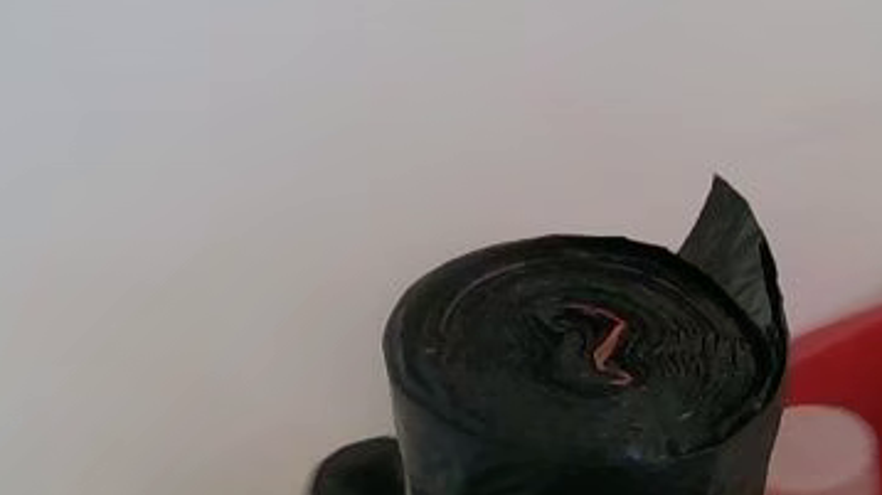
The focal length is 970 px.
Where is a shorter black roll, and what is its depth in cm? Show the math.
Pixel: (587, 382)
Edge pixels: (402, 455), (780, 398)
Apparent span = √((780 - 402)² + (455 - 398)²) = 382 px
Physical span ≈ 4.8 cm
Distance from the camera = focal length · physical span / apparent span = 970 · 4.8 / 382 = 12.2 cm
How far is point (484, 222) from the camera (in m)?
0.366
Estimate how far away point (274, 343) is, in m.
0.341
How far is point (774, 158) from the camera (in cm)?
42.9
